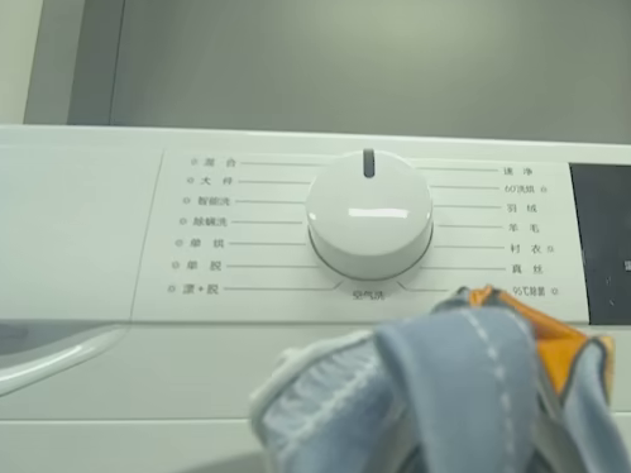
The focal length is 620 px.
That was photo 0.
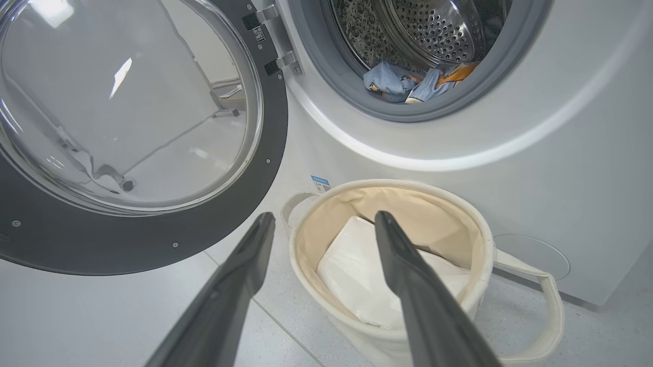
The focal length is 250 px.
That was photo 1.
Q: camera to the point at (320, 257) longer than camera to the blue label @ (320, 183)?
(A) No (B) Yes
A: (A)
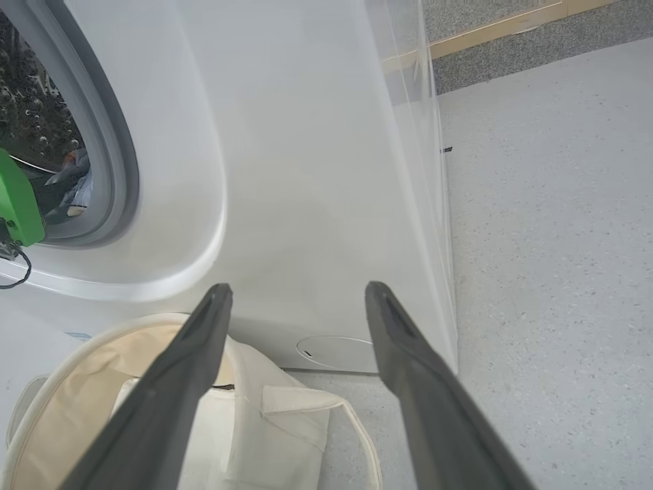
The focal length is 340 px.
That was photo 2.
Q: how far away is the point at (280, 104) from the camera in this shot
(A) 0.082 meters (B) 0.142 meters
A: (B)
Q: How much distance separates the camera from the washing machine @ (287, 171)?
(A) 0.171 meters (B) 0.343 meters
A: (A)
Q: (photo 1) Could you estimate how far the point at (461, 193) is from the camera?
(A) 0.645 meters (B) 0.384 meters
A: (B)
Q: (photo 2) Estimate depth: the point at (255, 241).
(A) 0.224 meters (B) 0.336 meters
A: (A)
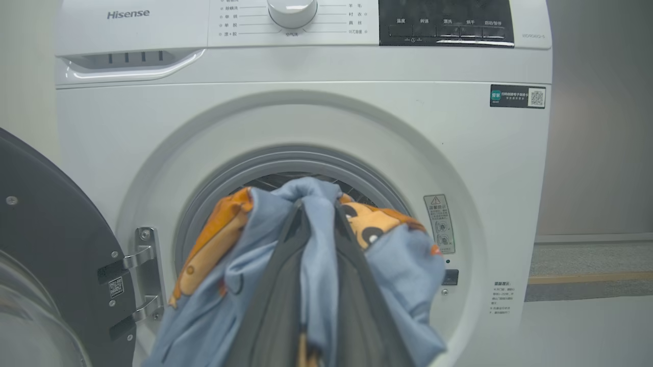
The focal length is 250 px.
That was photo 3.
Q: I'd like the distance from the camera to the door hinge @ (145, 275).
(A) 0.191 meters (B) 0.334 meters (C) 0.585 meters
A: (B)
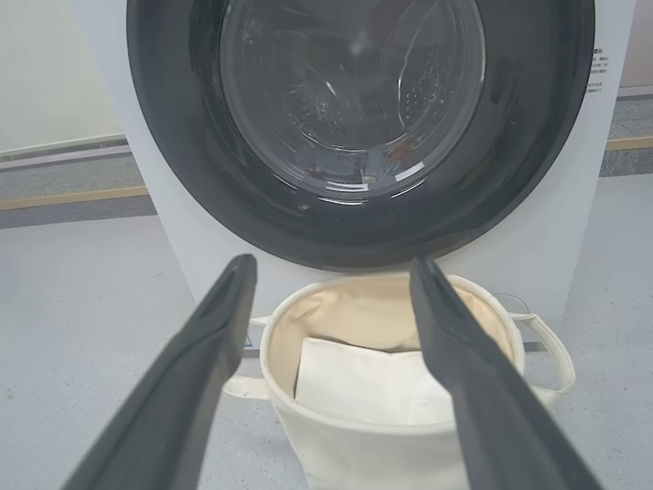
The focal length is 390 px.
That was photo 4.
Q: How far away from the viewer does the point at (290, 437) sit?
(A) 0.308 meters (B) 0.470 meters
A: (B)
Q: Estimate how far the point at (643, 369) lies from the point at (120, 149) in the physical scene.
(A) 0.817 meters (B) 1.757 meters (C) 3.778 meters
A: (B)
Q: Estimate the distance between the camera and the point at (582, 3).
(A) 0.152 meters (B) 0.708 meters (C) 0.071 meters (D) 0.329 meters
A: (D)
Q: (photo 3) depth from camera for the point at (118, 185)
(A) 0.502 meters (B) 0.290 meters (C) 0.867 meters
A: (B)
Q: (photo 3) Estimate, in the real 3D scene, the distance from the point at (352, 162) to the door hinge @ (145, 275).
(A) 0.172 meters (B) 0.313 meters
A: (B)
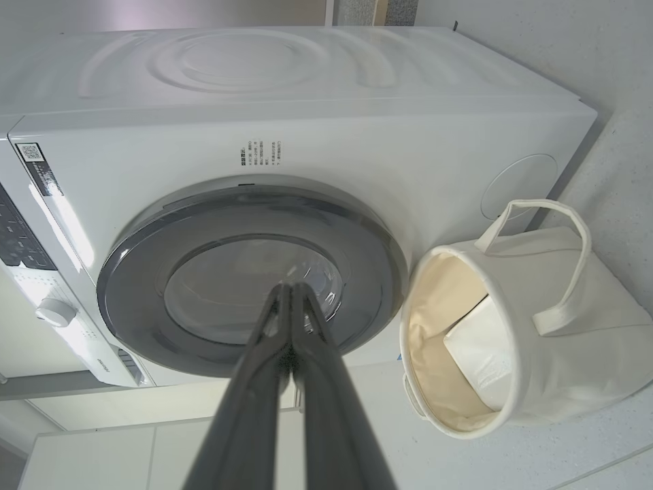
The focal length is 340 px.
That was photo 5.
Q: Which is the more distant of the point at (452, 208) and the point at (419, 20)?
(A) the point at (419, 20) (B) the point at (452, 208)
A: (A)
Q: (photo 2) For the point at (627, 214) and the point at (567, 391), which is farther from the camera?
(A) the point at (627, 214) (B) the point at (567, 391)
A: (A)
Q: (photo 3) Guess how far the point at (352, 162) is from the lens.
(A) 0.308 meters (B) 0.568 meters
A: (A)
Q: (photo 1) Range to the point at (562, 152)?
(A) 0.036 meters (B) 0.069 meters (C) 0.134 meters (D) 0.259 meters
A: (D)
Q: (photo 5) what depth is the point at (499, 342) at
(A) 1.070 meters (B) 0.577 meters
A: (B)
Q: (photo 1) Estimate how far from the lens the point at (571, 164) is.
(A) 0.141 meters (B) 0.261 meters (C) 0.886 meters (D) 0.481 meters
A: (B)
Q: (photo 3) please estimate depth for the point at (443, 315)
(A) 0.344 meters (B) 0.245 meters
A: (A)
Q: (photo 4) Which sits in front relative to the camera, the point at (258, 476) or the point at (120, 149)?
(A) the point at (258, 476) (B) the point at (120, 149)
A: (A)
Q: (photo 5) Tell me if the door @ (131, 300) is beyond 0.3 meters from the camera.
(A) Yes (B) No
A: (A)
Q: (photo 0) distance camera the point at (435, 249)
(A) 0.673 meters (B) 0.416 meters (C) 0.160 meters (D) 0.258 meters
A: (D)
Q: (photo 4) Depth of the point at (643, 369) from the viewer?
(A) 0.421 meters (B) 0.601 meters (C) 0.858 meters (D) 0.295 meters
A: (B)
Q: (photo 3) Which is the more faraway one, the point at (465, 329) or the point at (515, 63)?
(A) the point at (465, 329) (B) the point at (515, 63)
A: (A)
